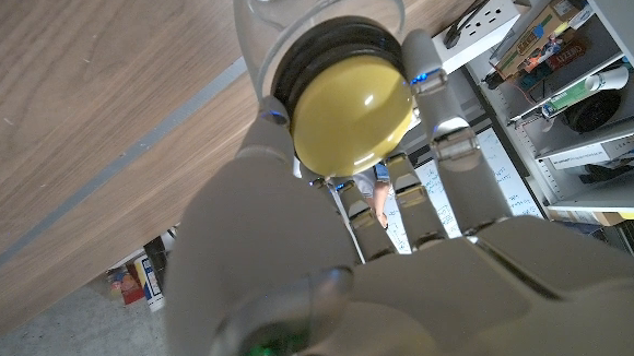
Camera-to-point 143,116 range? (in cm)
Answer:
26.0
What depth would a depth sensor at the camera report for point 525,84? (in cm)
Answer:
169.7
How big is the depth gap between point 160,250 and point 185,171? (in cm)
Answer:
29.8
depth check: point 586,223 beyond point 107,265?
Answer:
Yes.
